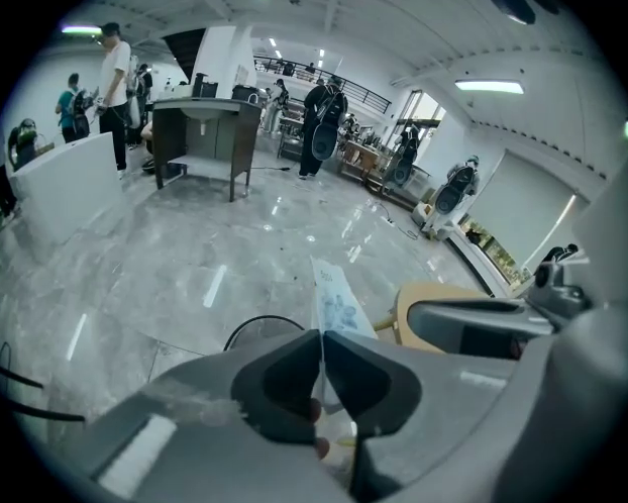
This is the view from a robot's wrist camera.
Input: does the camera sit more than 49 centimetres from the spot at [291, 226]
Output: Yes.
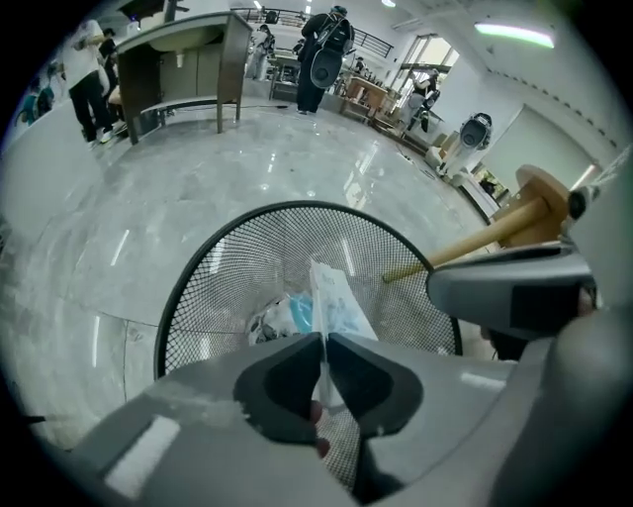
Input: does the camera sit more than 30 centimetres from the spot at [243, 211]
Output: Yes.
